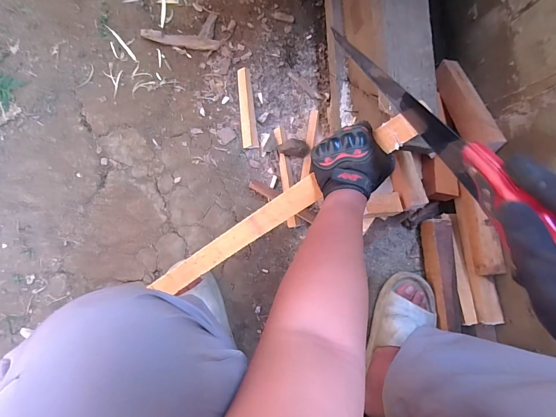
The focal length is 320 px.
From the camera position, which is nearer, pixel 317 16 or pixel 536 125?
pixel 536 125

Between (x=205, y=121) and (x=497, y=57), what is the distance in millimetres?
602

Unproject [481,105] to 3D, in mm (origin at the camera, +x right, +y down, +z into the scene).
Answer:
(413, -210, 653)

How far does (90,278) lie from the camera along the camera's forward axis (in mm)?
674

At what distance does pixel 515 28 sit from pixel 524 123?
175mm

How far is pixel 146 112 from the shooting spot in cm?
71.6

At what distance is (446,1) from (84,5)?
0.816 meters

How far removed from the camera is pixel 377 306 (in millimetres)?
696

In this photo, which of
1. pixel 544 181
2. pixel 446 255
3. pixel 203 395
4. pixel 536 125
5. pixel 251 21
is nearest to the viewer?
pixel 203 395

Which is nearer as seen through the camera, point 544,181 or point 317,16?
point 544,181

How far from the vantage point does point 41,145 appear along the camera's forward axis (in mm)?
699

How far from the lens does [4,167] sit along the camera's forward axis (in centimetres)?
69.1

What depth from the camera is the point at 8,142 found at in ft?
2.284

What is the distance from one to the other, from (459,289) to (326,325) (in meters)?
0.521

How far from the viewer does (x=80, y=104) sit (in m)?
0.710

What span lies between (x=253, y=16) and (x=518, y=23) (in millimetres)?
522

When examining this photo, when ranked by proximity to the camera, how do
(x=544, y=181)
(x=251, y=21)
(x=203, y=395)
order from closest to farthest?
(x=203, y=395)
(x=544, y=181)
(x=251, y=21)

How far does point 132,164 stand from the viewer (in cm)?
70.0

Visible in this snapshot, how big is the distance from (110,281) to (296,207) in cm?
43.6

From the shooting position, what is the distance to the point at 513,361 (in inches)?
17.92

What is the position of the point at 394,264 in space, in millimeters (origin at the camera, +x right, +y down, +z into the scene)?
(263, 127, 726)

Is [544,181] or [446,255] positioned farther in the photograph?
[446,255]

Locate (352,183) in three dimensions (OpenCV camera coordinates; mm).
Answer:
(103, -35, 447)
